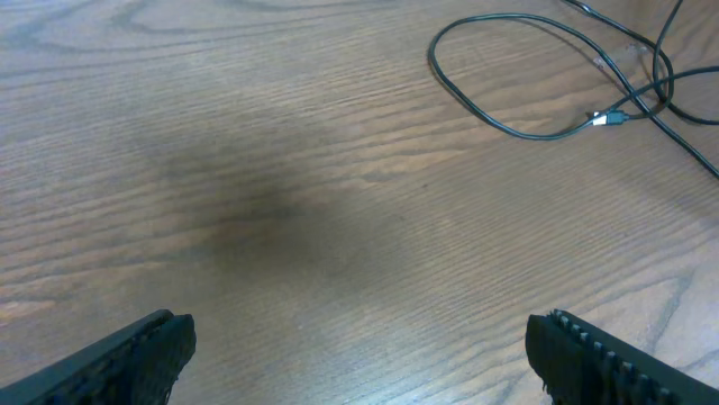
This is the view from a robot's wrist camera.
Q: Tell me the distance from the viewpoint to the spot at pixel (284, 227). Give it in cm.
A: About 29.1 cm
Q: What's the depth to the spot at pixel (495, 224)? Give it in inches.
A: About 12.4 in
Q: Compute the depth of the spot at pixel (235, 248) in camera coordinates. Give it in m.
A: About 0.280 m
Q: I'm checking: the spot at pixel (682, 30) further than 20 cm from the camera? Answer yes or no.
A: Yes
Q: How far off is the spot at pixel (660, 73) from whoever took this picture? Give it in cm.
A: About 41.9 cm
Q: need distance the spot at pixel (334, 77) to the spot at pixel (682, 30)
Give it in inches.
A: About 17.8 in
